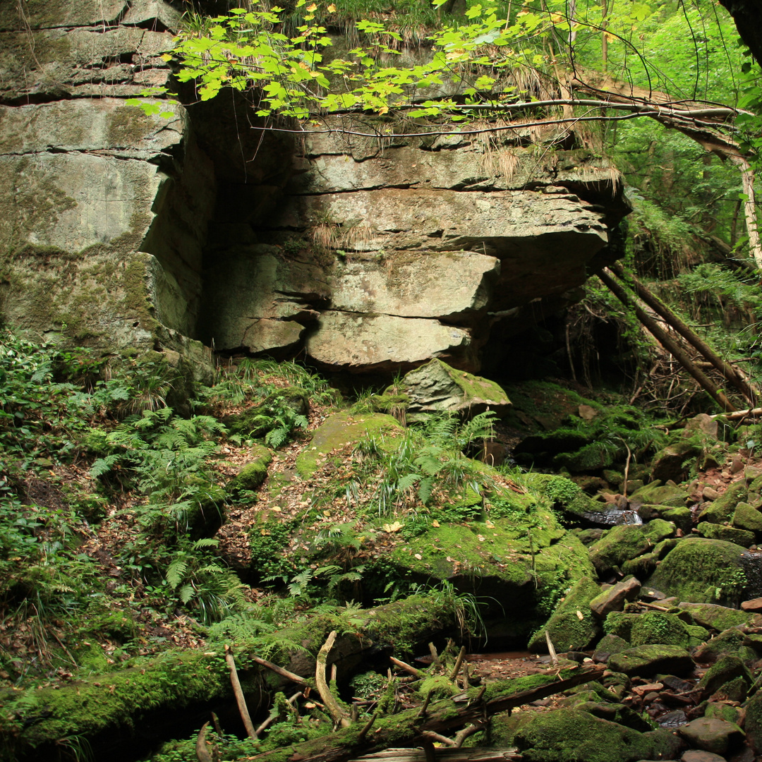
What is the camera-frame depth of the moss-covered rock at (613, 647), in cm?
568.4
